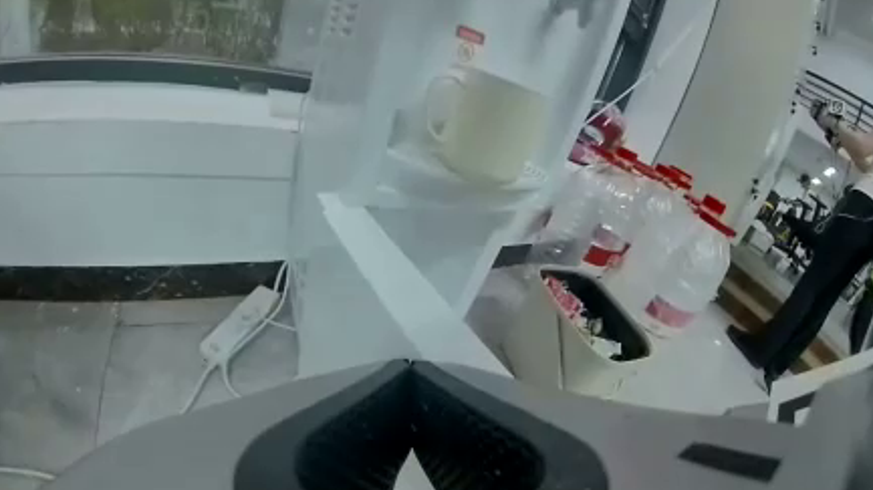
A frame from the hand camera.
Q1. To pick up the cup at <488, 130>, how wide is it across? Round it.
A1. around 11 centimetres

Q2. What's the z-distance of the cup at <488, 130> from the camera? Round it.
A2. around 25 centimetres

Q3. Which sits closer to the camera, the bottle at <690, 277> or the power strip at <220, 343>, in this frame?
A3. the power strip

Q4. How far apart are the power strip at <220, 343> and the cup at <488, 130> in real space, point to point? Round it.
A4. around 56 centimetres

